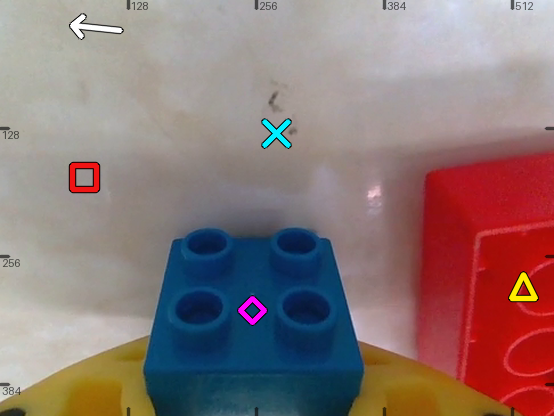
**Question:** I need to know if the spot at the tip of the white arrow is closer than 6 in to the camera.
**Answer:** yes

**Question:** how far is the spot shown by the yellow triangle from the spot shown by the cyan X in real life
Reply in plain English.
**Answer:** Measured in 3D, the distance from the spot shown by the cyan X to the spot shown by the yellow triangle is 2.0 in.

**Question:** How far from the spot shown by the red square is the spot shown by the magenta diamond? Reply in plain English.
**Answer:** The distance of the spot shown by the magenta diamond from the spot shown by the red square is about 1.6 in.

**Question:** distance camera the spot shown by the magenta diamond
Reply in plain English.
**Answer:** Seen from the camera, the spot shown by the magenta diamond lies at a depth of 3.0 in.

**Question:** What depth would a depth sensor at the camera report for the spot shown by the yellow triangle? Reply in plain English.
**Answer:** In this image, the depth of the spot shown by the yellow triangle is roughly 3.2 in.

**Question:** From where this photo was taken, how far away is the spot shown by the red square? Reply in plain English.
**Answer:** From the viewpoint of this photo, the spot shown by the red square is 3.2 in away.

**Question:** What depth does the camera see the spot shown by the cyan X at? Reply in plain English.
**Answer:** Looking through the camera, the spot shown by the cyan X is about 3.2 in away.

